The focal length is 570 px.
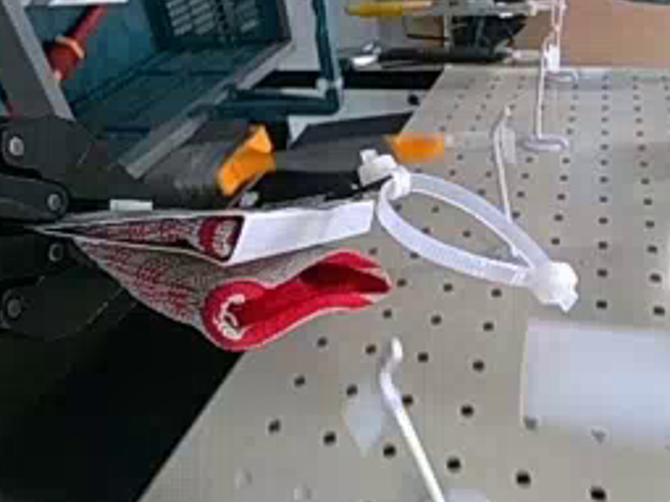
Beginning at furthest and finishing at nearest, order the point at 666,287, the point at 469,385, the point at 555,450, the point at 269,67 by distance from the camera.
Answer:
1. the point at 269,67
2. the point at 666,287
3. the point at 469,385
4. the point at 555,450

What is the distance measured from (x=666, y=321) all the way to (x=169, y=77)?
45.8 centimetres

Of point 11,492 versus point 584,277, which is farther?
point 584,277

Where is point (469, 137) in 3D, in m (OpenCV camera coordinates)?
(0.121, -0.102, 0.502)

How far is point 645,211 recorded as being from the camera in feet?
1.200

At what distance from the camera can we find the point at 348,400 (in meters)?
0.281

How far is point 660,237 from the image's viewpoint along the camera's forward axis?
13.40 inches

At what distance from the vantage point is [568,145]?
0.461m

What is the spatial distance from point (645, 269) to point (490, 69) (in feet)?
1.307

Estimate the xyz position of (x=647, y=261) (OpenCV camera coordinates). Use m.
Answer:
(0.186, 0.006, 0.326)

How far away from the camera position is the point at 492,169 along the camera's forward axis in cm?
44.8

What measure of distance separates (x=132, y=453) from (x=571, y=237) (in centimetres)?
27.9

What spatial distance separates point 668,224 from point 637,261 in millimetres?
48

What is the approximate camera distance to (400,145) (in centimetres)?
31.8

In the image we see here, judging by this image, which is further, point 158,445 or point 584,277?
point 584,277

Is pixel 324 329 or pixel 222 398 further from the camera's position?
pixel 324 329

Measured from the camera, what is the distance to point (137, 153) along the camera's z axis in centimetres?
39.6

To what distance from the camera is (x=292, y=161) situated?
351 mm

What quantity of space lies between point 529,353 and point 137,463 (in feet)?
0.657

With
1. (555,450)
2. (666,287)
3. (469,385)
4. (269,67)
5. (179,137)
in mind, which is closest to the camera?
(555,450)

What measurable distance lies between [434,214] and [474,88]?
264 mm

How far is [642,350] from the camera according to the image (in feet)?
0.516

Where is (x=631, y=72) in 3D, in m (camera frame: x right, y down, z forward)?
(0.319, -0.192, 0.579)
